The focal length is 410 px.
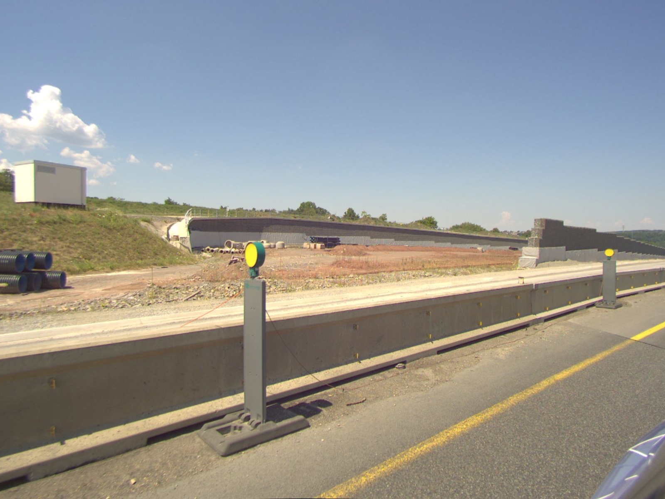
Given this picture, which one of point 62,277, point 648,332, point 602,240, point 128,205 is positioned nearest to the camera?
point 648,332

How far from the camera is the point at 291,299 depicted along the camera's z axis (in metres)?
11.4

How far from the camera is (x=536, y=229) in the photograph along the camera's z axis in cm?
4480

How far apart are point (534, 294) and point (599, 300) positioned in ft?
13.6

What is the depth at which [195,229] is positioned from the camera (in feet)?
170

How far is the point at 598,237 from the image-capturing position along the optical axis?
215ft

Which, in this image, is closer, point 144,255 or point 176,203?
point 144,255

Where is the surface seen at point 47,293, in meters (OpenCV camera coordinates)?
(-10.31, 1.52, 14.38)

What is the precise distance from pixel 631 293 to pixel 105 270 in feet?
78.0

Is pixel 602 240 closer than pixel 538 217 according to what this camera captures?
No

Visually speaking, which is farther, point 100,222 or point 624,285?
point 100,222

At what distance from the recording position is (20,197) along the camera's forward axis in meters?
28.5

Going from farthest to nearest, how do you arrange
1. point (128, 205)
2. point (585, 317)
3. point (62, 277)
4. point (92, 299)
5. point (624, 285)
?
1. point (128, 205)
2. point (62, 277)
3. point (624, 285)
4. point (92, 299)
5. point (585, 317)

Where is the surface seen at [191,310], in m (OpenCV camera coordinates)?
(-3.18, 1.33, 9.17)

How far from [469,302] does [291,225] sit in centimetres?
6840

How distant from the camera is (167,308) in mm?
9490

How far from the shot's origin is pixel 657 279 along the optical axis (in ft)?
52.3

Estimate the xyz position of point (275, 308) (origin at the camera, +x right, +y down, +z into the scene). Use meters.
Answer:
(-1.40, 1.37, 9.93)

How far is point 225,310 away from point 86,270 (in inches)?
635

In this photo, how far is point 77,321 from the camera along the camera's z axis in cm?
789

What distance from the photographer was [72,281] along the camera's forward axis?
57.8 feet

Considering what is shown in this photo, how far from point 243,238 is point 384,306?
186ft

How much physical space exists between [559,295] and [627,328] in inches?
61.9
